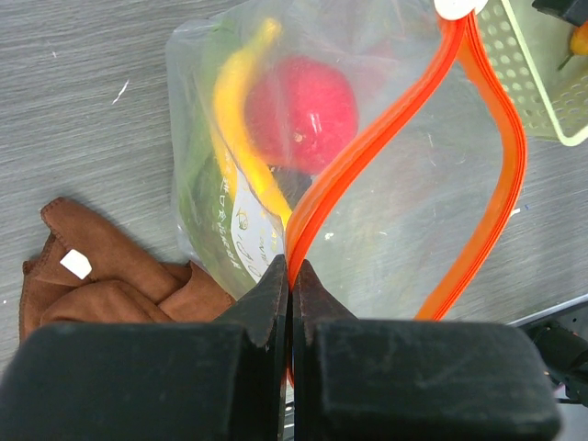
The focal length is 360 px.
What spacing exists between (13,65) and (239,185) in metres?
0.206

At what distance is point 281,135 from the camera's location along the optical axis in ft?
1.041

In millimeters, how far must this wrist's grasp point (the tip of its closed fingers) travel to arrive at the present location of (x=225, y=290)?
215

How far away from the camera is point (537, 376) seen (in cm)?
3.2

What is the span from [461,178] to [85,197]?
395mm

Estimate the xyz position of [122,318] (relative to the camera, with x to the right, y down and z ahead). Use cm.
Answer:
(-15.3, 8.6, 32.0)

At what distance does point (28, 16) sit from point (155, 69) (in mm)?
100

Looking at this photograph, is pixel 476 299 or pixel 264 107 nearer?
pixel 264 107

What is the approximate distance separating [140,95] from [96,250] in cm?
14.4

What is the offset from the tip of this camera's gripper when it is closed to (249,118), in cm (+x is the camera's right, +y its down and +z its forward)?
(-3.7, -10.7, 16.5)

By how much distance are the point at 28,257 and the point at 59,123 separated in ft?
0.412

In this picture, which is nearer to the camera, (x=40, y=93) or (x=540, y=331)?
(x=40, y=93)

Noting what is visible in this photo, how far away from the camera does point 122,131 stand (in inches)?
12.63

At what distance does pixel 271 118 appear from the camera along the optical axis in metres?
0.318

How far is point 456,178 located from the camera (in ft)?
1.361

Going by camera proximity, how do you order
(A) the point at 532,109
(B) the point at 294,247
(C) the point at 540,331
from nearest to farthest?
1. (B) the point at 294,247
2. (A) the point at 532,109
3. (C) the point at 540,331

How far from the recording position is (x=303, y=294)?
3.99 inches

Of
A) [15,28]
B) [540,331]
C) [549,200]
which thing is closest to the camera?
[15,28]

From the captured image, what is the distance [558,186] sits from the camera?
45.3 centimetres

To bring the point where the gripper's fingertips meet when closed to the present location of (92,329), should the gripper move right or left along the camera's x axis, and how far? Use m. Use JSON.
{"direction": "left", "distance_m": 0.017}

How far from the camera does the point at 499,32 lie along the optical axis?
1.005 ft

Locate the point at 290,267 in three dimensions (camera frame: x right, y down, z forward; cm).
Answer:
(-0.1, 1.6, 12.5)

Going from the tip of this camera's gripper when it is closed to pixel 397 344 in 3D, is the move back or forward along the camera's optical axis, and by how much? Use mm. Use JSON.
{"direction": "back", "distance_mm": 116}

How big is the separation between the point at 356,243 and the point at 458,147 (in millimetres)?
159

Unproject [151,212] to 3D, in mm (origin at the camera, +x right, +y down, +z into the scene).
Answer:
(-137, -9, 343)

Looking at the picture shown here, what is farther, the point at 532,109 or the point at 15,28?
the point at 532,109

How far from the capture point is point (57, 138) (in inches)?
12.20
